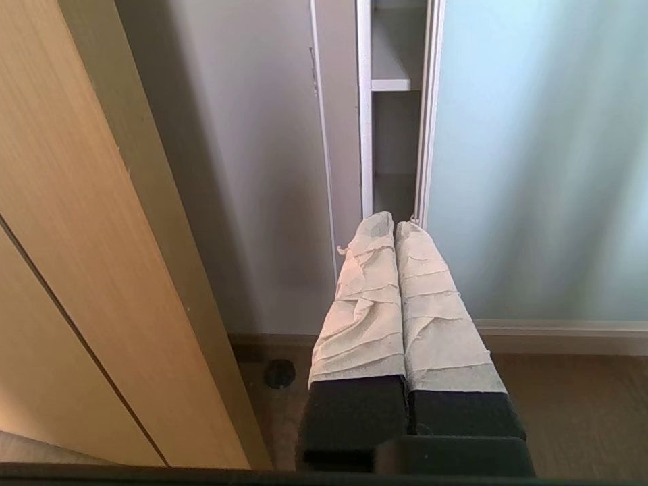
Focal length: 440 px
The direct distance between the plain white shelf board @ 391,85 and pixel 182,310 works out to 14 in.
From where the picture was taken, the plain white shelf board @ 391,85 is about 21 in away.
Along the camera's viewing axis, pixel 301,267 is 31 in out.
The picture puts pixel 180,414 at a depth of 22 in.
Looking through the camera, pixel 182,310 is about 16 in away.
